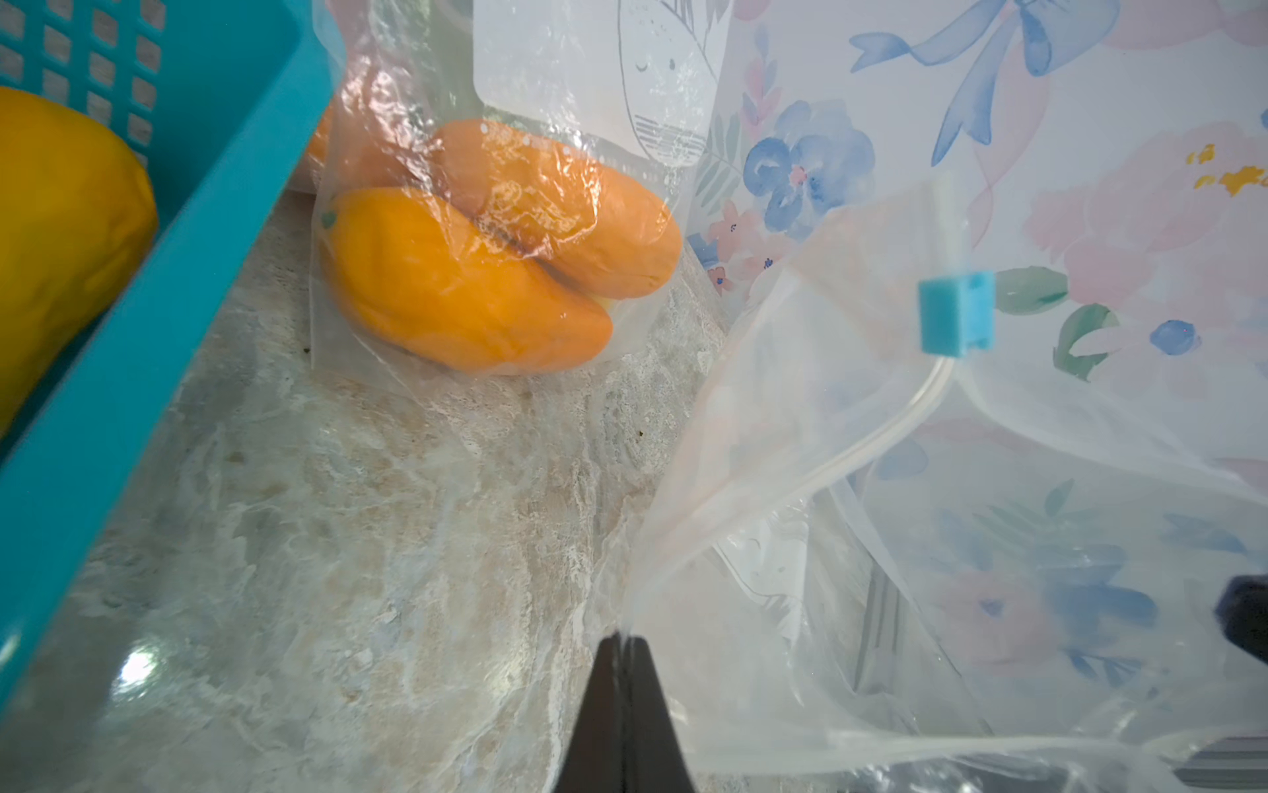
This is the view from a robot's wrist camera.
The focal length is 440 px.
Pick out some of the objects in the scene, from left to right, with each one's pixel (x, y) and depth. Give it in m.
- yellow mango: [404, 264], 0.178 m
- clear bag of mangoes: [502, 189], 0.196 m
- yellow mango: [592, 222], 0.221 m

